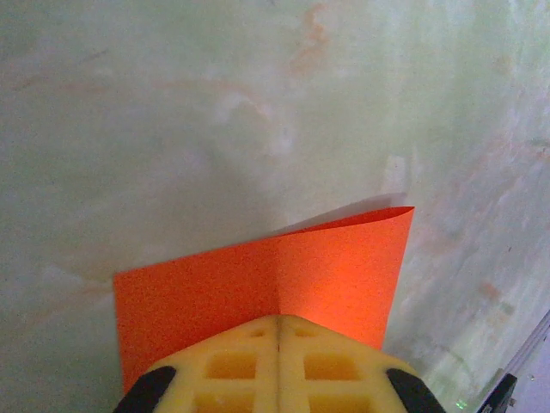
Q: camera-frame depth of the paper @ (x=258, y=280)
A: 8.5 centimeters
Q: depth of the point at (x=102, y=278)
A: 6.1 centimeters
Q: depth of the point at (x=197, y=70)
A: 6.0 centimeters
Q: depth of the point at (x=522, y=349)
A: 44.8 centimeters
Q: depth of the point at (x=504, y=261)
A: 24.3 centimeters
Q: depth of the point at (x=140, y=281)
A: 6.5 centimeters
